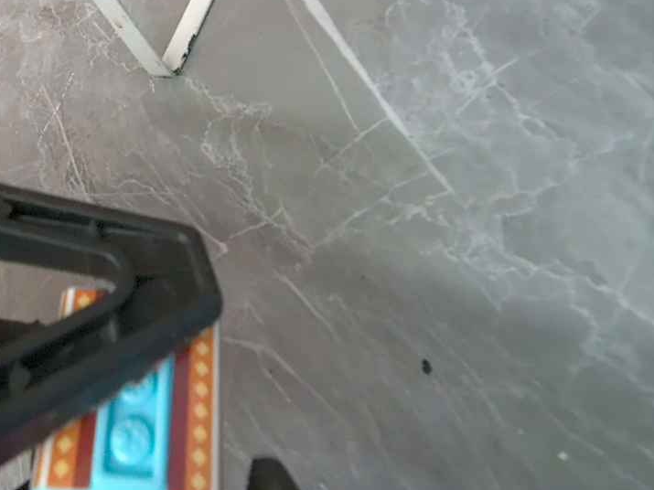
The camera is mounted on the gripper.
**Question:** What's the depth of the spot at (x=369, y=79) in this frame? (Unit: centimetres) Return JSON.
**Answer:** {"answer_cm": 21.9}

**Question:** Who's closer to the camera, the spot at (x=117, y=100) or the spot at (x=353, y=282)? Return JSON.
**Answer:** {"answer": "spot at (x=353, y=282)"}

**Question:** the depth at the spot at (x=195, y=459)? (Unit: centimetres) Return JSON.
**Answer:** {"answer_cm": 8.6}

**Question:** Can you tell how far the spot at (x=526, y=88) is from the camera? (Unit: centimetres) Return JSON.
**Answer:** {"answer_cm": 20.1}

**Question:** How far off is the spot at (x=556, y=343) from whoever took this picture? (Unit: centimetres) Return JSON.
**Answer:** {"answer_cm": 17.2}

**Question:** What is the distance between the camera and the spot at (x=648, y=292)? (Unit: centimetres) Return JSON.
**Answer:** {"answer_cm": 17.2}

